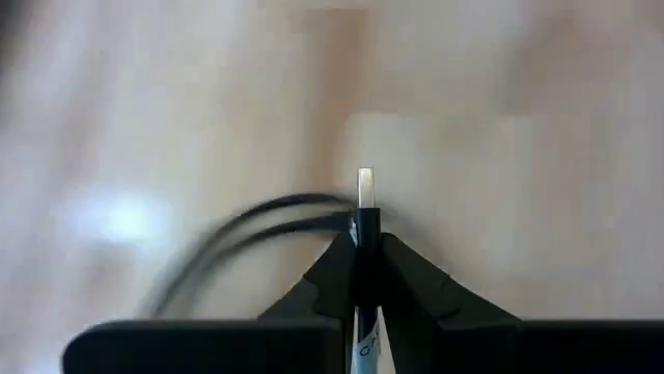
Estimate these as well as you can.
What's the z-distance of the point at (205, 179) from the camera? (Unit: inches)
8.2 inches
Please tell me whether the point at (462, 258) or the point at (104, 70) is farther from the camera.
The point at (104, 70)
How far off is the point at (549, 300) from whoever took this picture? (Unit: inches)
6.0 inches
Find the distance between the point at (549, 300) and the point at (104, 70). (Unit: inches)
12.6 inches
